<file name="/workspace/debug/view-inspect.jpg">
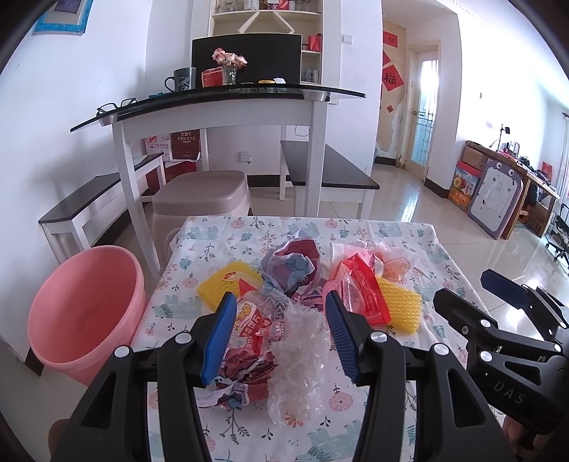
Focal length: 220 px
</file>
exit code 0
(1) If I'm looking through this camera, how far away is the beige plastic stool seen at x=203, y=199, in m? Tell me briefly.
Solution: Somewhere near 0.541 m.
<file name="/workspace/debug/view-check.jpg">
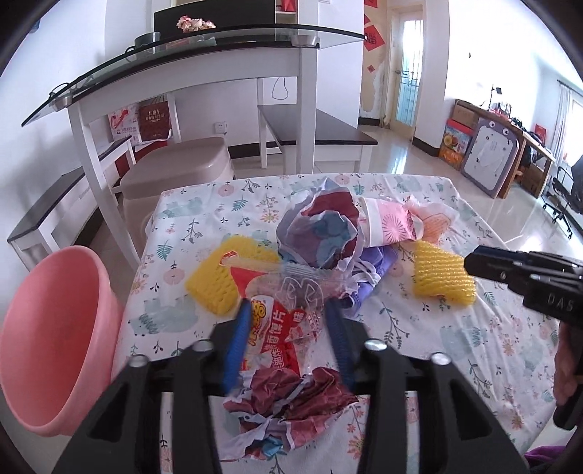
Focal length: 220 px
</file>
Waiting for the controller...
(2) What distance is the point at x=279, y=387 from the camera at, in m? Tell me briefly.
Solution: About 0.111 m from the camera.
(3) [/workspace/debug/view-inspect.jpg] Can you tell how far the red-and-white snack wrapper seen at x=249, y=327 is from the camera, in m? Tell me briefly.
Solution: 0.181 m.
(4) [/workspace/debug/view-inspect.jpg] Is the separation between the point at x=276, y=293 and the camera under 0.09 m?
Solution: no
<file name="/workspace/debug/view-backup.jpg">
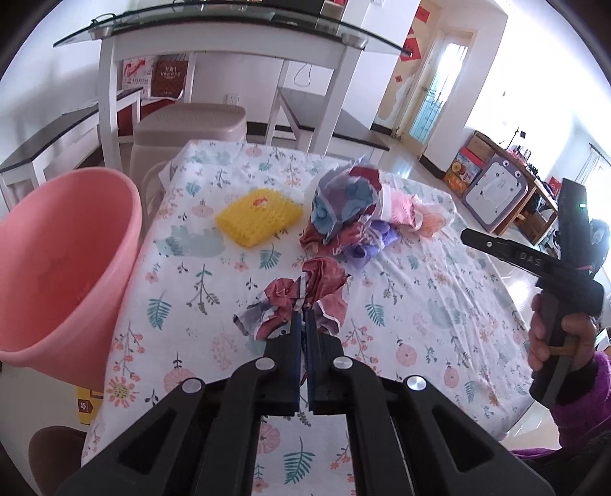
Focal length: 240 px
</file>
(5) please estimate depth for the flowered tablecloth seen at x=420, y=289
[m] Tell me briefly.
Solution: About 0.237 m from the camera.
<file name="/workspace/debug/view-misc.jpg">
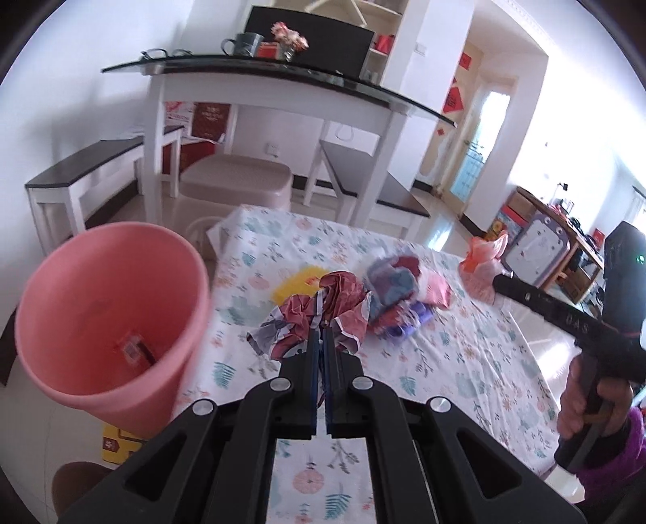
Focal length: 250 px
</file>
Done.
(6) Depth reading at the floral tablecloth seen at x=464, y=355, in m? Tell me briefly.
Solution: The depth is 0.278 m.
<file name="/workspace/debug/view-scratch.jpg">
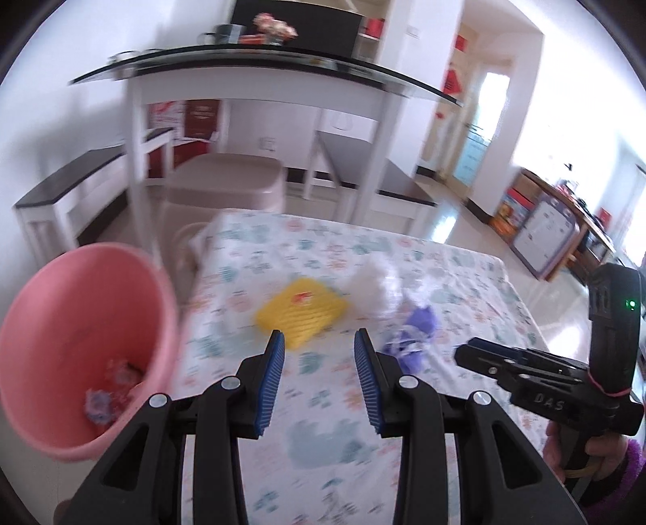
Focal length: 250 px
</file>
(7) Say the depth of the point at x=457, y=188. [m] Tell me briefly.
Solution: Its depth is about 2.701 m.
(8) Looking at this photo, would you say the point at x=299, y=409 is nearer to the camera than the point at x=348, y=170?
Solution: yes
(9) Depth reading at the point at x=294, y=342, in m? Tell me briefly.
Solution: It's 0.205 m away.
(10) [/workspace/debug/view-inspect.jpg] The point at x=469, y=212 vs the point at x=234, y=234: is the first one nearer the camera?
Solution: no
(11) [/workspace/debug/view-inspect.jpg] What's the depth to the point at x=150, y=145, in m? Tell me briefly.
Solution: 1.379 m or so.
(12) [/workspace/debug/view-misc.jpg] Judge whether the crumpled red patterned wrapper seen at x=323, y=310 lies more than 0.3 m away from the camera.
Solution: no
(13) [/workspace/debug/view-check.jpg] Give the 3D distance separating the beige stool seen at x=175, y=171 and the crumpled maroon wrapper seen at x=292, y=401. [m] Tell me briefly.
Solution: Best guess: 0.477 m.
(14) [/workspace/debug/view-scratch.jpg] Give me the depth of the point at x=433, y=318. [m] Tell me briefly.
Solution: 0.234 m, roughly.
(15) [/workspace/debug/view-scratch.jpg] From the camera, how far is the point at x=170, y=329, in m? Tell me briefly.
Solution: Close to 0.155 m.
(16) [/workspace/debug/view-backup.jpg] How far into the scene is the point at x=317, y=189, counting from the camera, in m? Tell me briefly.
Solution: It's 0.201 m away.
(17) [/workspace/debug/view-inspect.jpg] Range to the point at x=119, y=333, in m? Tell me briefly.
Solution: Looks like 0.166 m.
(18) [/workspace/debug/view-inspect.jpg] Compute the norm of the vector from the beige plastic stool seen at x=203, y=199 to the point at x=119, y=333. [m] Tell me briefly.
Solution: Roughly 0.429 m in a straight line.
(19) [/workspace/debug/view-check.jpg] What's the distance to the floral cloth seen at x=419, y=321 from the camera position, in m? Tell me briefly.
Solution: Depth: 0.168 m.
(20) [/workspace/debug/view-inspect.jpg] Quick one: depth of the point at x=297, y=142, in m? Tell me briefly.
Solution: Close to 1.375 m.
